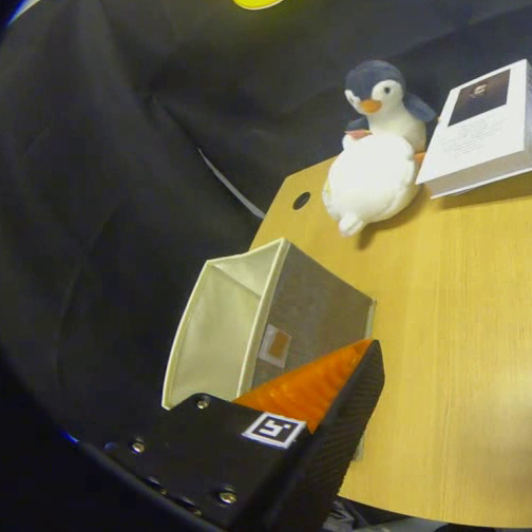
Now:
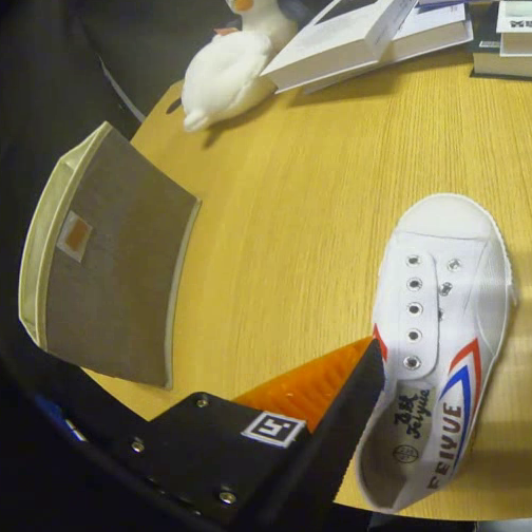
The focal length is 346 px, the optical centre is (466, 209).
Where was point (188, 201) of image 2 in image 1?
[365, 301]
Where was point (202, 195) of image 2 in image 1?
[375, 295]
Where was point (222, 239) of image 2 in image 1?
[409, 333]
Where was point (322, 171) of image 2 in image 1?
[503, 269]
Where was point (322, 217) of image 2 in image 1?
[515, 310]
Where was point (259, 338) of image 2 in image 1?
[466, 415]
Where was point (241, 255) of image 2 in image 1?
[436, 347]
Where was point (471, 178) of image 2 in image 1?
out of view
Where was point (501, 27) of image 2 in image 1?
out of view
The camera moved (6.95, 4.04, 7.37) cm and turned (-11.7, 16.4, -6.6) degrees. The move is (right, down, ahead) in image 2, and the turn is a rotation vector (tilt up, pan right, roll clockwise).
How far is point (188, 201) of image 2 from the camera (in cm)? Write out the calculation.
Same point in image 1: (365, 301)
Lens distortion: too large to triangulate
Depth ≈ 32.6 cm
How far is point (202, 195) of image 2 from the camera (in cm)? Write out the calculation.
Same point in image 1: (375, 295)
Lens distortion: too large to triangulate
Depth ≈ 35.2 cm
